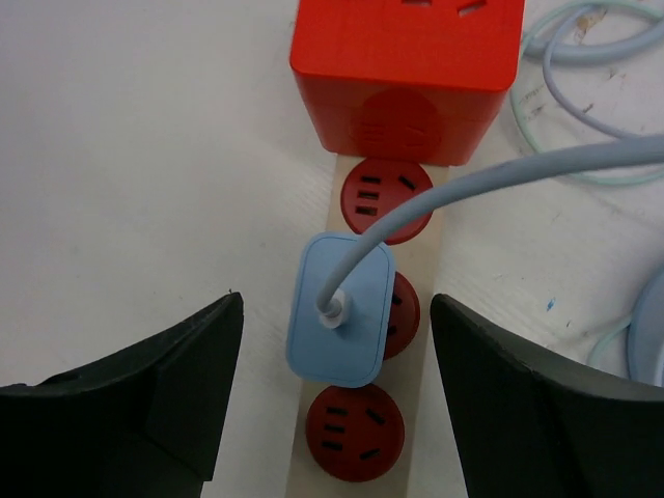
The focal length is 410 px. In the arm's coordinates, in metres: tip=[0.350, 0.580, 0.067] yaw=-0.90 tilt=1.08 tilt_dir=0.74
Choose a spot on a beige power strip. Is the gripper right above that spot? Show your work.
Beige power strip: at (410, 379)
Going straight down, the gripper lands at: (336, 304)
Offset right in the image ≈ 0.027 m
Offset up in the image ≈ -0.028 m
Image right, in the arm's axes = (cos(yaw), sin(yaw)) = (cos(-0.90), sin(-0.90)) = (0.622, -0.783)
Image up, in the arm's axes = (-sin(yaw), cos(yaw)) = (0.783, 0.622)
Move = offset right × image right + offset up × image up = 0.027 × (0.622, -0.783) + (-0.028) × (0.783, 0.622) = (-0.005, -0.039) m
Goal = tip + move = (0.350, 0.580) + (-0.005, -0.039) = (0.345, 0.541) m
Length of the move = √((-0.005)² + (-0.039)²) = 0.039 m
Lined up (within 0.02 m)? 0.039 ≥ 0.02, so no
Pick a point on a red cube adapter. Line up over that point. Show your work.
Red cube adapter: at (405, 63)
Going straight down, the gripper lands at: (336, 304)
Offset right in the image ≈ 0.025 m
Offset up in the image ≈ 0.053 m
Image right, in the arm's axes = (cos(yaw), sin(yaw)) = (cos(-0.90), sin(-0.90)) = (0.622, -0.783)
Image up, in the arm's axes = (-sin(yaw), cos(yaw)) = (0.783, 0.622)
Move = offset right × image right + offset up × image up = 0.025 × (0.622, -0.783) + 0.053 × (0.783, 0.622) = (0.057, 0.013) m
Goal = tip + move = (0.350, 0.580) + (0.057, 0.013) = (0.407, 0.593) m
Length of the move = √(0.057² + 0.013²) = 0.058 m
Lined up before moving (within 0.02 m)? 0.058 ≥ 0.02, so no
